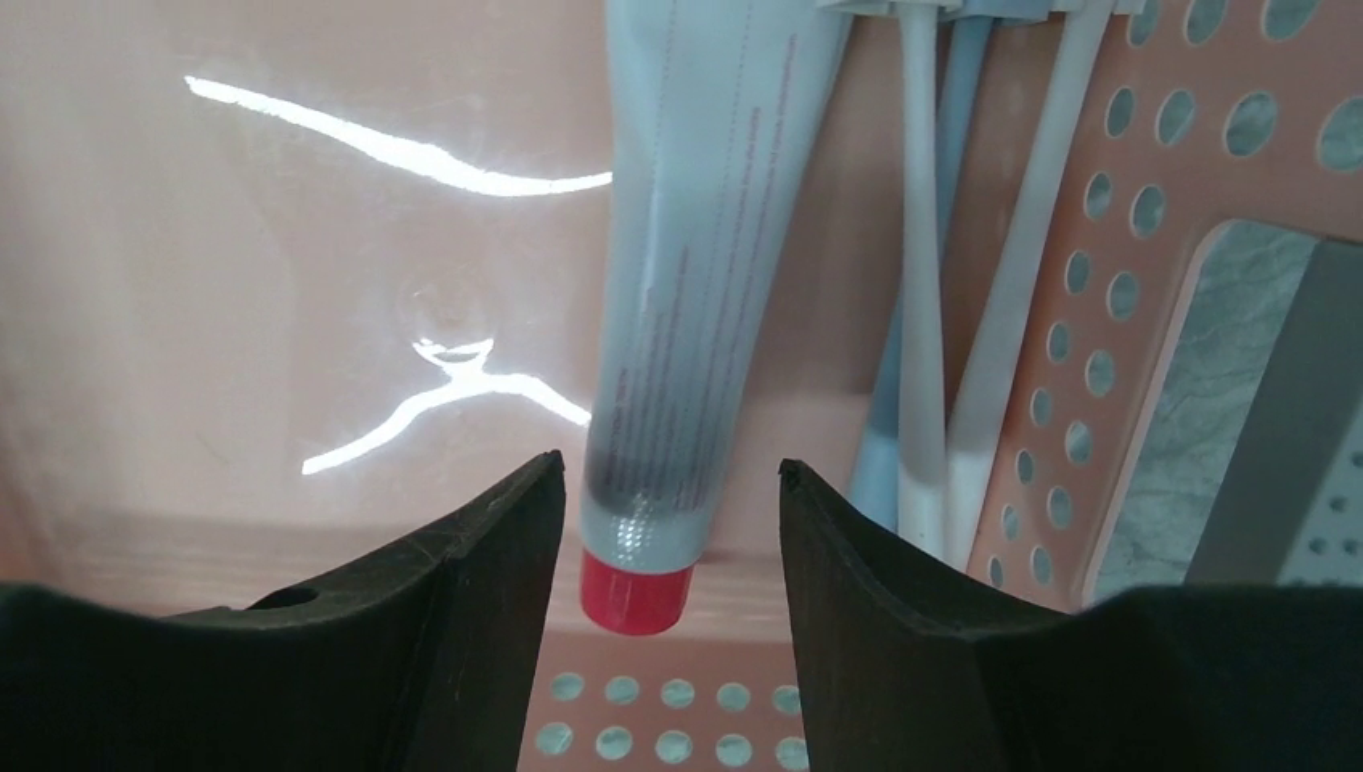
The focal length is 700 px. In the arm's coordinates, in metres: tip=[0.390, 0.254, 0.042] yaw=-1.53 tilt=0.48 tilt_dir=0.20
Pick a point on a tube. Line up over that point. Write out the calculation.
Tube: at (722, 63)
Where the gripper would land: (667, 470)
Offset right in the picture ≈ 0.010 m
Offset up in the picture ≈ 0.080 m
Picture right, in the arm's axes = (cos(yaw), sin(yaw)) = (cos(-1.53), sin(-1.53)) = (0.041, -0.999)
Picture up, in the arm's axes = (-sin(yaw), cos(yaw)) = (0.999, 0.041)
Move = offset right × picture right + offset up × picture up = 0.010 × (0.041, -0.999) + 0.080 × (0.999, 0.041) = (0.080, -0.007) m
New position = tip + move = (0.390, 0.254) + (0.080, -0.007) = (0.470, 0.247) m
Distance to move = √(0.080² + (-0.007)²) = 0.080 m
Already lined up (within 0.02 m)? 0.080 ≥ 0.02, so no
